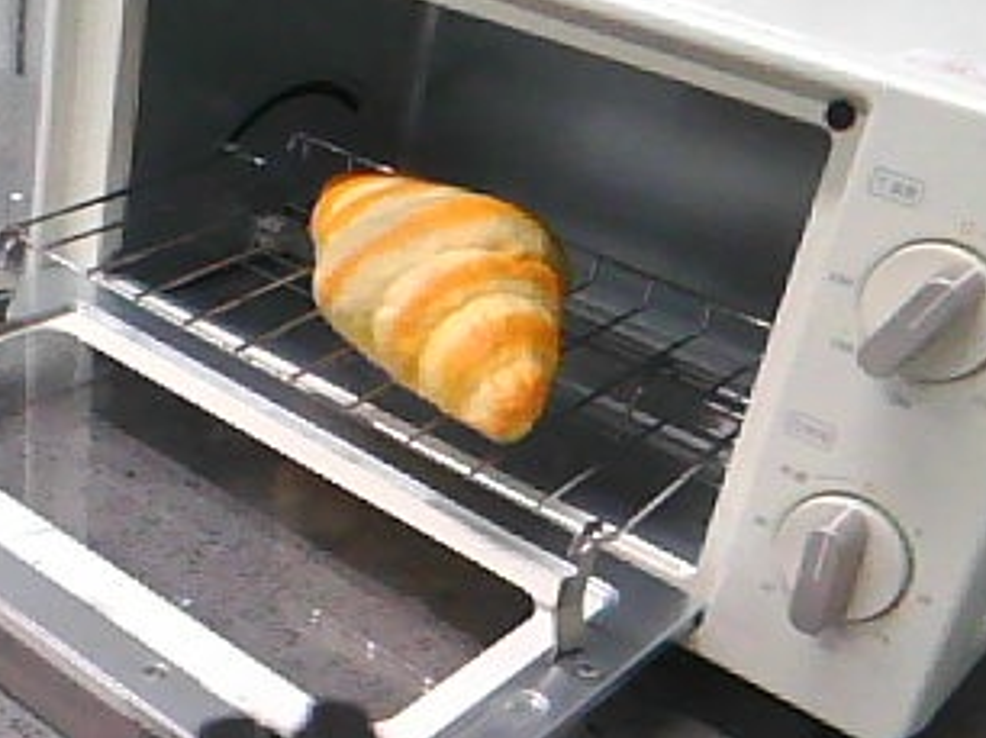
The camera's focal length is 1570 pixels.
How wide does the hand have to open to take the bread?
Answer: ~6.7 cm
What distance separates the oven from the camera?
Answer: ~40.0 cm
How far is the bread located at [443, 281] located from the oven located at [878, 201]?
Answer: ~13.3 cm
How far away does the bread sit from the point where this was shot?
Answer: ~48.4 cm
